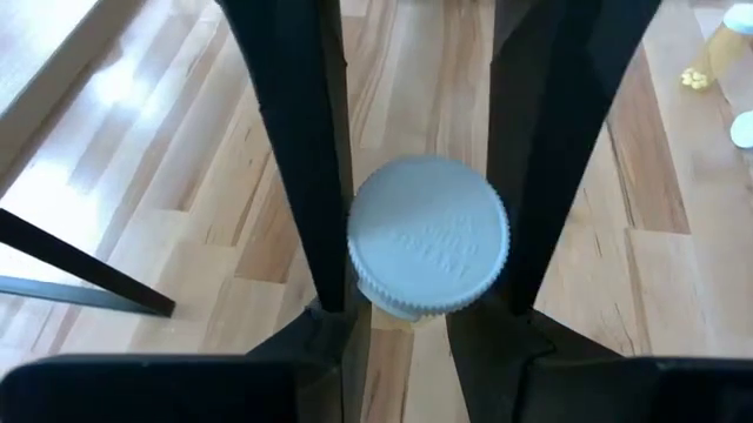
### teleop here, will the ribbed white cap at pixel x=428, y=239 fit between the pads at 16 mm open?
nope

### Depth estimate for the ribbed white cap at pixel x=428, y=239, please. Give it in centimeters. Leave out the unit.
6.6

